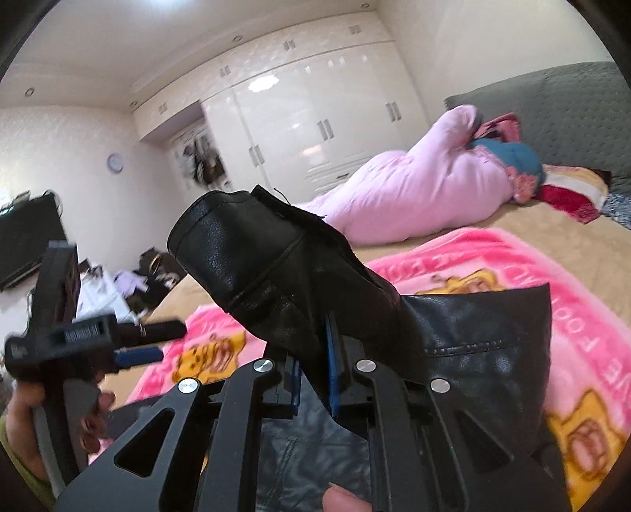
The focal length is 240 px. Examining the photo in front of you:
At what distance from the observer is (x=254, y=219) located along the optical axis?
99mm

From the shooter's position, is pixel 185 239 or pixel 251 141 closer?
pixel 185 239

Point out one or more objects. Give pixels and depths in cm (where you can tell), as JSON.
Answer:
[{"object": "rolled pink quilt", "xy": [414, 189], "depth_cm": 66.8}, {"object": "grey headboard", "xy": [571, 102]}]

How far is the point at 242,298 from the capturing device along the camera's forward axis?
8.7 cm

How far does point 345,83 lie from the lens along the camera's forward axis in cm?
211.6

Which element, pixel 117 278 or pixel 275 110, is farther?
pixel 275 110

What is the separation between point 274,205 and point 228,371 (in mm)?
476

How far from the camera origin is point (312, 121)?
7.527 feet

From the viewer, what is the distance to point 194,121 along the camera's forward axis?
267.4 centimetres

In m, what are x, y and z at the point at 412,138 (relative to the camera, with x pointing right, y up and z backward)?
(1.113, 1.355, -2.326)

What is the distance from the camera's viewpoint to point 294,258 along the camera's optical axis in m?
0.101

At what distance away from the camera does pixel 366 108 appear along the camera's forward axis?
2.223 metres

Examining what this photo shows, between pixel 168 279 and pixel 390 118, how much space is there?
278.8 cm

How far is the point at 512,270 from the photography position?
398 mm

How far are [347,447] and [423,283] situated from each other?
1.284ft

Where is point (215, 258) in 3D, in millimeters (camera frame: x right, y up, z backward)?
(-38, 0, -87)

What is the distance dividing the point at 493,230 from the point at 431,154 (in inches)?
12.09
